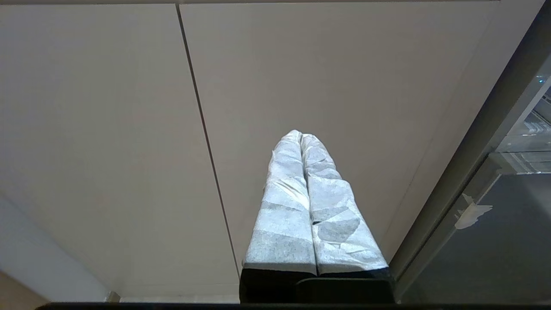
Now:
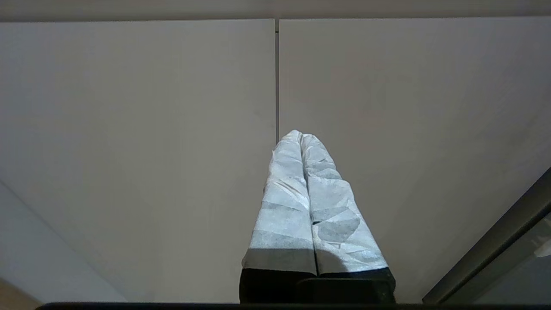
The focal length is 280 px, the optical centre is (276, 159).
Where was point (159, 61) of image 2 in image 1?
[81, 43]
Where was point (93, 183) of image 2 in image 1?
[43, 160]
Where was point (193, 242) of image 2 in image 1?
[146, 219]
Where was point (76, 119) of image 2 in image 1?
[16, 97]
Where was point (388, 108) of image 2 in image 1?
[295, 86]
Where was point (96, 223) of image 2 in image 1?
[52, 200]
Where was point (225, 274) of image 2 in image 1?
[184, 253]
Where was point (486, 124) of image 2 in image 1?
[389, 101]
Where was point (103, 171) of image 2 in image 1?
[51, 148]
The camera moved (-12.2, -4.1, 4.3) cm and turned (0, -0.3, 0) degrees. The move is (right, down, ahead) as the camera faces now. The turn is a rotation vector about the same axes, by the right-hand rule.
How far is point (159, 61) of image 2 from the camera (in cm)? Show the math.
In image 1: (81, 43)
Lens distortion: small
Corrected for the turn = (81, 43) rotated by (0, 0.3, 0) degrees = (83, 43)
Shift in x = 83 − 159 = -76 px
Pixels from centre = 83 − 276 = -193 px
Depth = (focal length × move right − pixels from centre × move ahead) / shift = (280 × (-12.2) − (-193) × 4.3) / (-76) = (-3416 − (-829.9)) / (-76) = -2586.1 / (-76) = 34.0 cm
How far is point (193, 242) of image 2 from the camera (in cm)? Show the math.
In image 1: (146, 219)
Lens distortion: small
Corrected for the turn = (146, 219) rotated by (0, 0.3, 0) degrees = (148, 219)
Shift in x = 148 − 193 = -45 px
Pixels from centre = 148 − 276 = -128 px
Depth = (focal length × move right − pixels from centre × move ahead) / shift = (280 × (-12.2) − (-128) × 4.3) / (-45) = (-3416 − (-550.4)) / (-45) = -2865.6 / (-45) = 63.7 cm
